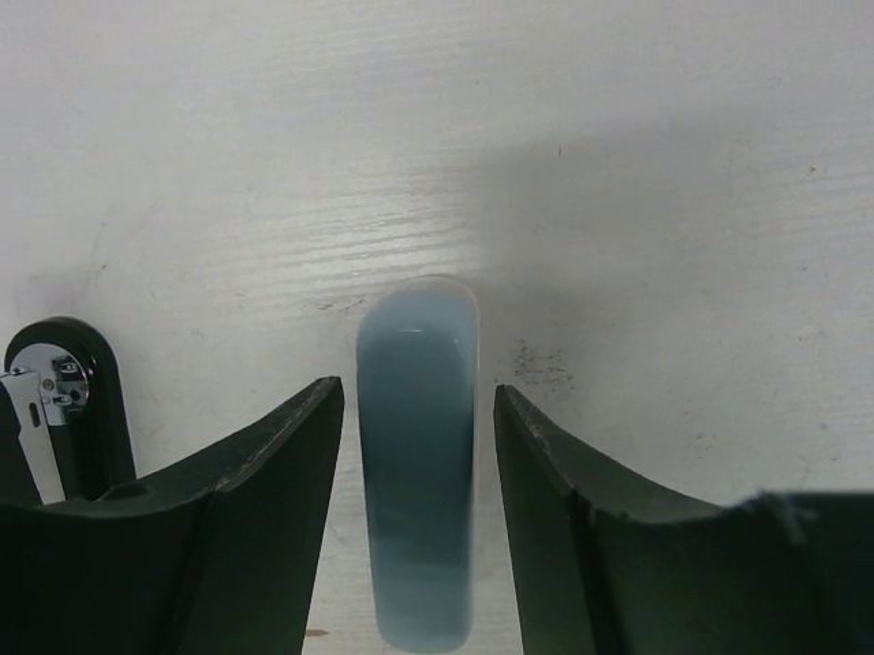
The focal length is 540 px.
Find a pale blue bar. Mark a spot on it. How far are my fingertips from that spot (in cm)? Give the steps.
Where the fingertips would meet: pixel (416, 395), depth ~ 14.9 cm
Pale blue bar: pixel (417, 532), depth ~ 13.4 cm
Forward = object depth - fingertip depth = 13.4 - 14.9 = -1.5 cm
Right of the fingertips ~ 0.1 cm
Down from the fingertips ~ 3.3 cm
Straight-line distance = sqrt(forward**2 + right**2 + down**2) = sqrt((-1.5)**2 + 0.1**2 + 3.3**2) = 3.6 cm
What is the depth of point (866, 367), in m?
0.159
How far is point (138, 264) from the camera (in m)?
0.176
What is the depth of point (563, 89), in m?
0.154
